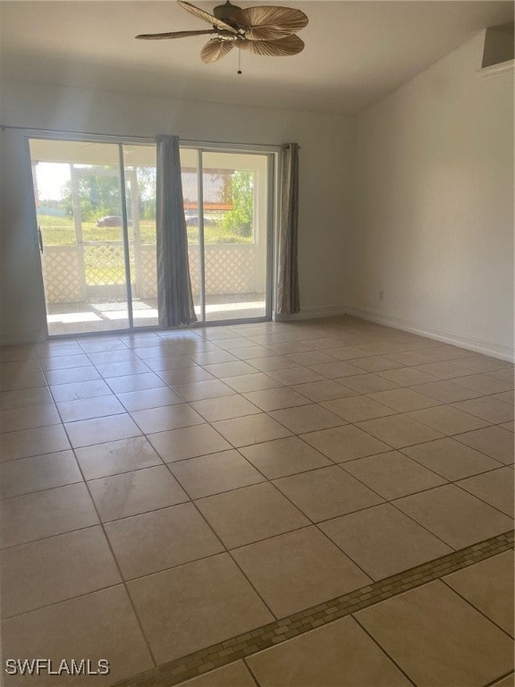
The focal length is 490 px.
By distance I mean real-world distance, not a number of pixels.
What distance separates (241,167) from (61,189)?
2.20 metres

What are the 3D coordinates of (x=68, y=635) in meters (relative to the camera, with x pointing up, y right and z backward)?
(-0.94, -0.61, -1.57)

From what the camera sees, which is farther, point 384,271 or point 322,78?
point 384,271

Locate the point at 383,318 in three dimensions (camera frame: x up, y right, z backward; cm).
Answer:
(33, 160, -622)

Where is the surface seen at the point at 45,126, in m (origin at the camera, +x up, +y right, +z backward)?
(2.13, -2.08, -4.78)

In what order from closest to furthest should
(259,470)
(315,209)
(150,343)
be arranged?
(259,470) < (150,343) < (315,209)

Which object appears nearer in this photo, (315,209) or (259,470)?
(259,470)

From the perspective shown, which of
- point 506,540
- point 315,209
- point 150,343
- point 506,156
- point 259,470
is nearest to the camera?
point 506,540

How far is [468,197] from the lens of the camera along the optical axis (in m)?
4.84

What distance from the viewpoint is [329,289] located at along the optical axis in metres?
6.67

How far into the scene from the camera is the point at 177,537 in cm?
205

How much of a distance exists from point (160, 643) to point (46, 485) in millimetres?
1194

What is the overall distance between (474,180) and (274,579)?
14.3ft

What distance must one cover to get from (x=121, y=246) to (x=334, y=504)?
4912 mm

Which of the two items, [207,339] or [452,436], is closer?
[452,436]

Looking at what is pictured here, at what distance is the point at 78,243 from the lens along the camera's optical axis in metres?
6.49

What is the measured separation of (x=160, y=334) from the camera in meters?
5.61

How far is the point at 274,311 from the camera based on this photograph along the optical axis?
6.36 meters

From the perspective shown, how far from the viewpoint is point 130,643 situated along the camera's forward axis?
154 centimetres

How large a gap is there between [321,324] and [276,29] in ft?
12.0

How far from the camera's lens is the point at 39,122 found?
4754mm

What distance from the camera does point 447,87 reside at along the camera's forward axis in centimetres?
491

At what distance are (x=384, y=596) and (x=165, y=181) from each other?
4692mm
